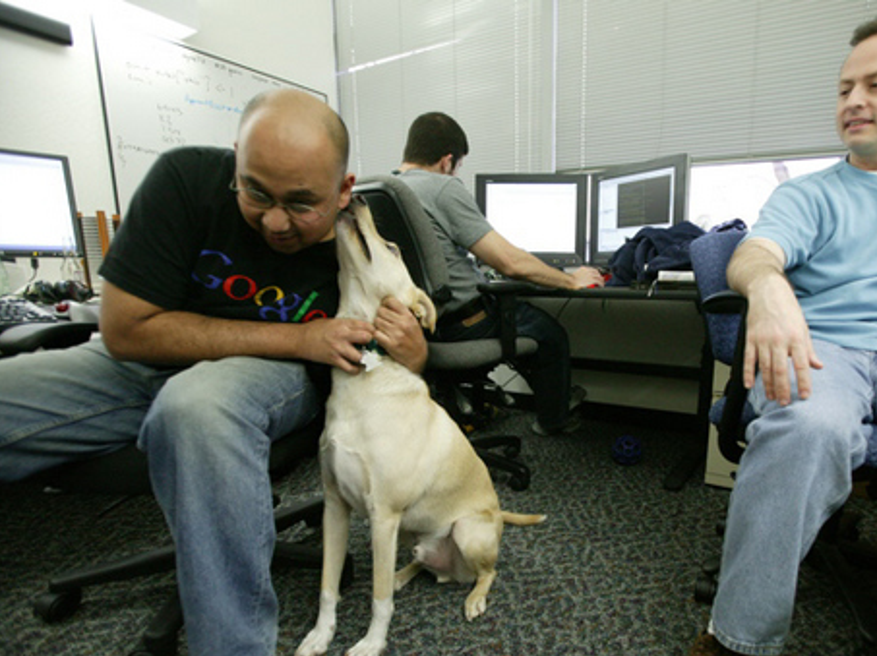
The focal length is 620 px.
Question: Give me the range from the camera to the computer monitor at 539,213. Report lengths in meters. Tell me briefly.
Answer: Depth: 2.39 metres.

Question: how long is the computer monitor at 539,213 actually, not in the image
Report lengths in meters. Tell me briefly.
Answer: It comes to about 0.49 metres.

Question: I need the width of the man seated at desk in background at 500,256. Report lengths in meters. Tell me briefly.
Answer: 0.44 metres wide.

